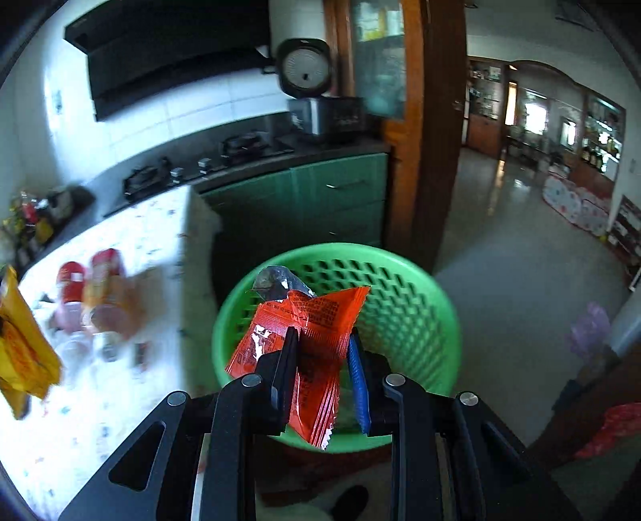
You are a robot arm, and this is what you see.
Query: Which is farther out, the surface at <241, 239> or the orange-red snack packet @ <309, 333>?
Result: surface at <241, 239>
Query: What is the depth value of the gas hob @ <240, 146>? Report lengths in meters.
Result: 0.861
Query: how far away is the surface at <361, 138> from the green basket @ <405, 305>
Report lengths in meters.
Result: 0.863
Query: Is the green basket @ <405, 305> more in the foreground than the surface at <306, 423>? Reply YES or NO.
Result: NO
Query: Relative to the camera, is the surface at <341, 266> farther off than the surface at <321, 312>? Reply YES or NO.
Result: YES
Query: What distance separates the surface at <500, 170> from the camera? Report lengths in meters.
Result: 3.027
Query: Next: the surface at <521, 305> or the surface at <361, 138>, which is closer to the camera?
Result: surface at <361, 138>
